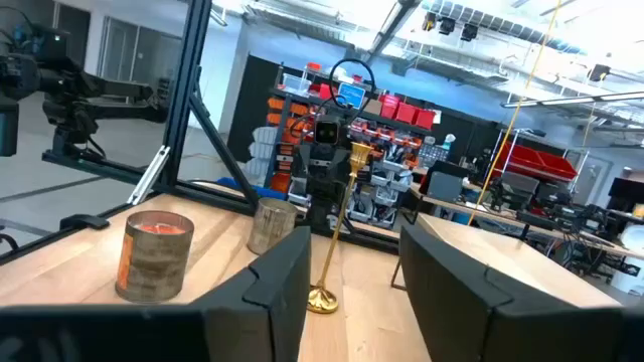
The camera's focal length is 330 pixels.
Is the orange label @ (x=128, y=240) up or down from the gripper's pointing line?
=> down
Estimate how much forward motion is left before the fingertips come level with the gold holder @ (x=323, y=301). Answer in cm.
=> 29.5
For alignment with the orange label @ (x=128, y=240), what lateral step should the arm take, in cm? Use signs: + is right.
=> -23.5
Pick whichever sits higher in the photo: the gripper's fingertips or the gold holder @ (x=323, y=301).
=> the gripper's fingertips
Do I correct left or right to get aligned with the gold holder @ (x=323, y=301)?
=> left
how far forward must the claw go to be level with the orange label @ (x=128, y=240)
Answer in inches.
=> 9.0
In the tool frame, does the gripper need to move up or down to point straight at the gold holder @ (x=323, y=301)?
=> down
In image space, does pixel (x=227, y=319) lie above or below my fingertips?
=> below
